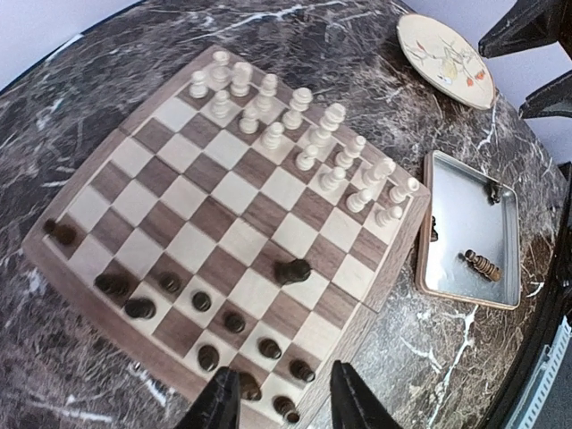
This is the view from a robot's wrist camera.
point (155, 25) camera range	12.8 in.
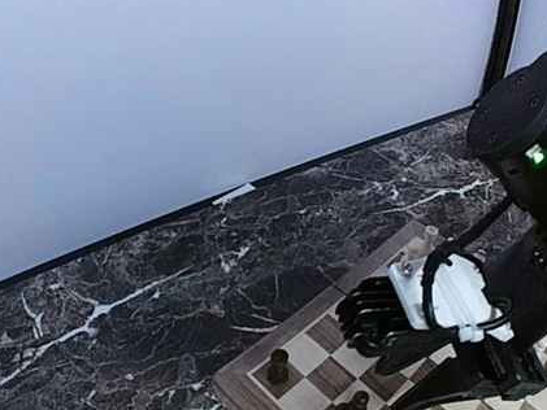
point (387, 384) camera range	13.0 in.
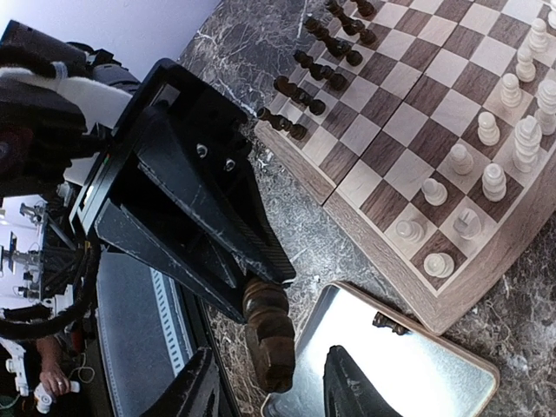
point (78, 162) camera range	4.8 in.
